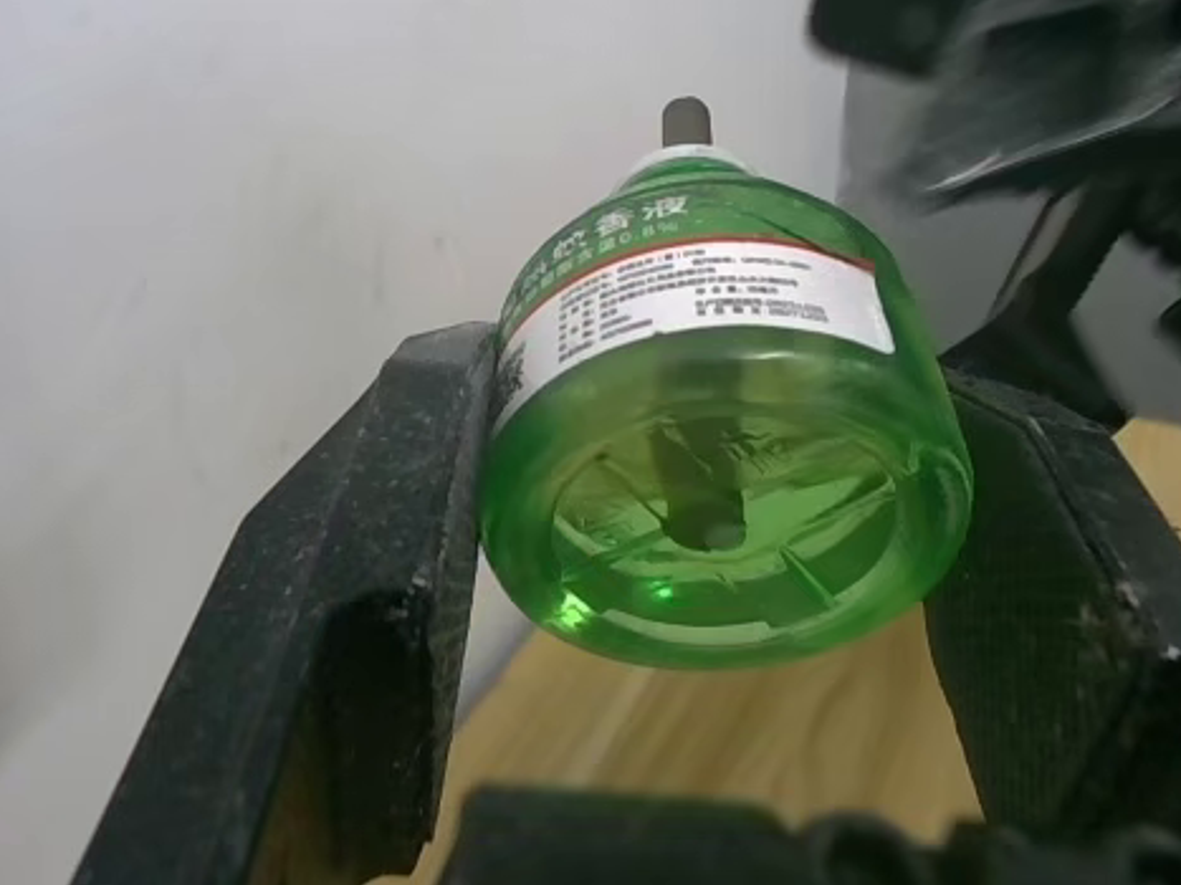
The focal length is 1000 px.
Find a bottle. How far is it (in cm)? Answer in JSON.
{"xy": [724, 476], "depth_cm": 7.8}
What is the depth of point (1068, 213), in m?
0.162
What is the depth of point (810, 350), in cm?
7.3
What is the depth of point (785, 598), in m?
0.086
